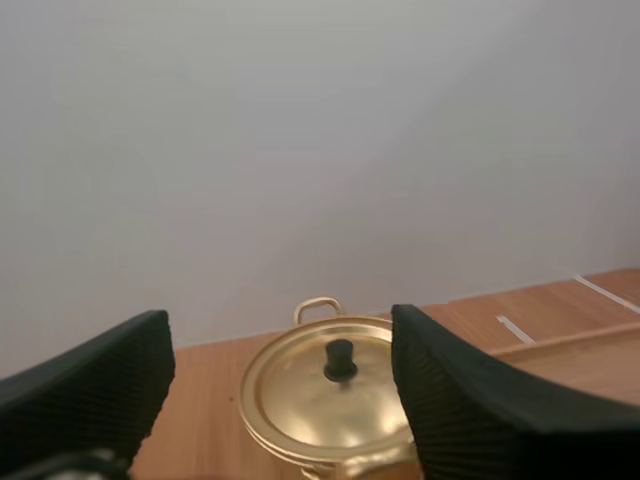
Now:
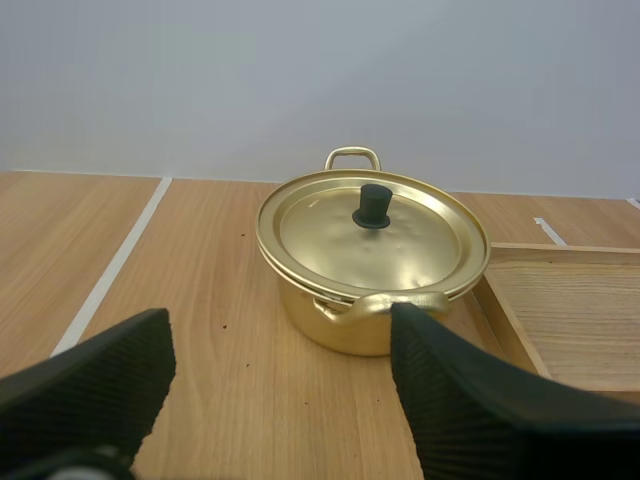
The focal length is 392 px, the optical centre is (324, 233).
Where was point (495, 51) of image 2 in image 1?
[418, 188]
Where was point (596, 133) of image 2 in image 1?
[525, 231]
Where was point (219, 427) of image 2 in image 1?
out of view
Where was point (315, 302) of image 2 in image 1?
[303, 471]
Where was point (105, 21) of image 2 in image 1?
[86, 233]
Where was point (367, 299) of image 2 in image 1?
[346, 463]
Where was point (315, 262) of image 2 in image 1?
[298, 428]
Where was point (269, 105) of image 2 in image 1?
[237, 270]
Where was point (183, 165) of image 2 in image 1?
hidden
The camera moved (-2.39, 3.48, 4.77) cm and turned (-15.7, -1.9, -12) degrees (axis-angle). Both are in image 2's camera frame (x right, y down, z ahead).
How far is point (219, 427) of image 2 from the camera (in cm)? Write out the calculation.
In image 1: out of view, so can't triangulate
Estimated depth ≈ 22.7 cm
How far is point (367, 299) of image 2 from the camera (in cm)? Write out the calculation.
In image 1: (346, 463)
Lens distortion: small
Without the rotation = (346, 463) rotated by (15.7, 1.9, 12) degrees = (323, 337)
Disparity in x = 323 - 367 = -44 px
Pixels from centre = 323 - 324 = -1 px
Depth = (focal length * move right - pixels from centre * move ahead) / disparity = (392 * (-2.39) - (-1) * 4.77) / (-44) = (-936.88 - (-4.77)) / (-44) = -932.11 / (-44) = 21.2 cm
